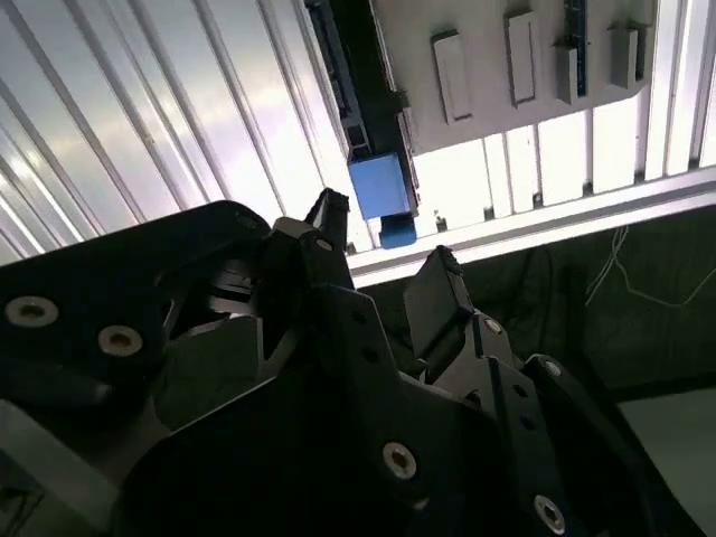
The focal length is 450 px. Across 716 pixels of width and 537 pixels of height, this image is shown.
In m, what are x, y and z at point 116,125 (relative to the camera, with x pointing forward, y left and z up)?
(0.327, 0.178, 0.104)

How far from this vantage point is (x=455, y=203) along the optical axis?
36.4 centimetres

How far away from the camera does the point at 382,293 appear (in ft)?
4.678

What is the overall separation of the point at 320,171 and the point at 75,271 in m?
0.286

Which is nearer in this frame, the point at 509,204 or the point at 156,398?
the point at 156,398

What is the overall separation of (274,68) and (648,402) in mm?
1966

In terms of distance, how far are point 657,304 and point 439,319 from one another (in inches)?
66.65

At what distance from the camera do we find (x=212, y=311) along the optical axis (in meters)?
0.105

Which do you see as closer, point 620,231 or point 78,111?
point 78,111

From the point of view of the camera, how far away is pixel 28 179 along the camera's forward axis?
1.149 feet

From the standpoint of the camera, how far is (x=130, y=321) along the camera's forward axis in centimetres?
7.0

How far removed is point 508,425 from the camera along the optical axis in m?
0.082

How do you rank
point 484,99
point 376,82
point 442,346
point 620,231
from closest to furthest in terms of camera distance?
point 442,346, point 376,82, point 484,99, point 620,231

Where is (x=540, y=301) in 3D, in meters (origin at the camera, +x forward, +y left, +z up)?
(1.465, -0.612, -0.121)

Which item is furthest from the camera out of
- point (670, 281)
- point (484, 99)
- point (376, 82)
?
point (670, 281)

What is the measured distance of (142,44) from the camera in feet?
0.972

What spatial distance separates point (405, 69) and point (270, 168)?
125mm

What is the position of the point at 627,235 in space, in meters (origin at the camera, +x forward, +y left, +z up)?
(1.342, -0.826, 0.091)

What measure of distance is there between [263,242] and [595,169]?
322 millimetres

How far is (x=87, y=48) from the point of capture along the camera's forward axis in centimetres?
29.8

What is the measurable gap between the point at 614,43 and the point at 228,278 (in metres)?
0.305

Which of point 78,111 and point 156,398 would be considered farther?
point 78,111

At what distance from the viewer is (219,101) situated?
31.8 centimetres
